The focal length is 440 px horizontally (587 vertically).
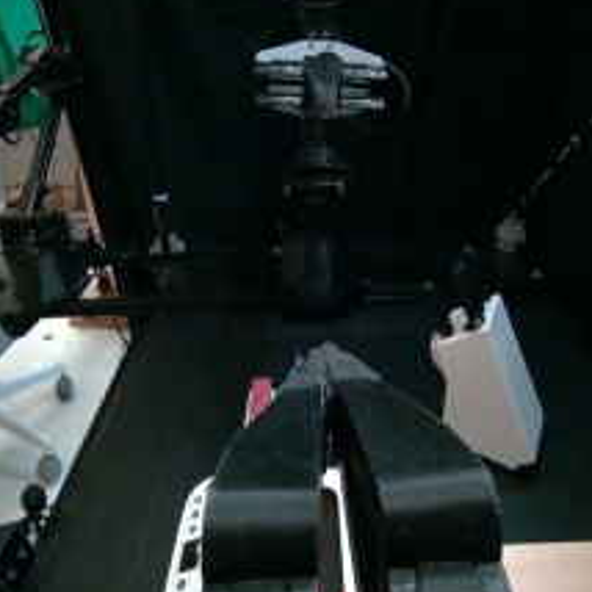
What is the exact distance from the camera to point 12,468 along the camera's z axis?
4.814 feet

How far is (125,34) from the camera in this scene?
0.841 metres

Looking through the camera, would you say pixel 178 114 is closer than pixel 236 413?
No

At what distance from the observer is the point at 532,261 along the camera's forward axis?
892 mm

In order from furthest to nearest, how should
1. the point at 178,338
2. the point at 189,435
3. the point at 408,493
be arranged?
the point at 178,338 → the point at 189,435 → the point at 408,493

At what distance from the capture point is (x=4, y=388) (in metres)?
1.685

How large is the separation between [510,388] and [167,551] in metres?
0.410

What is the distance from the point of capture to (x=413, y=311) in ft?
2.715

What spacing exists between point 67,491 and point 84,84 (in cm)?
60.3

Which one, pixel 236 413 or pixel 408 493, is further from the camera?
pixel 236 413

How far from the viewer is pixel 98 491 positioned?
1.732 ft

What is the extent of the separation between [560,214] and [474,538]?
2.904 ft

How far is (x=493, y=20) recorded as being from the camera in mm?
817

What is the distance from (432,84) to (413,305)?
0.327 metres

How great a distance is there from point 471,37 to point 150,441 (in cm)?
77.9

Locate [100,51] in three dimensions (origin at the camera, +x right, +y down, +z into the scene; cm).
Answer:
(-37.6, -35.4, 85.3)

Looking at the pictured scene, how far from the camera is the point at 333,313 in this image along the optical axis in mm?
792

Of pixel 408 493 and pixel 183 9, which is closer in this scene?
pixel 408 493

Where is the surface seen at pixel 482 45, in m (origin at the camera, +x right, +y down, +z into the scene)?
(0.358, -0.359, 0.830)

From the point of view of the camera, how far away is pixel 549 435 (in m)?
0.561

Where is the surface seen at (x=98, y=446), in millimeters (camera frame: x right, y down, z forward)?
(-268, 153, 586)

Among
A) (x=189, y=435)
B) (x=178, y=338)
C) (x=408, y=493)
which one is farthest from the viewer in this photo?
(x=178, y=338)

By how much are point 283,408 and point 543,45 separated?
0.926 metres
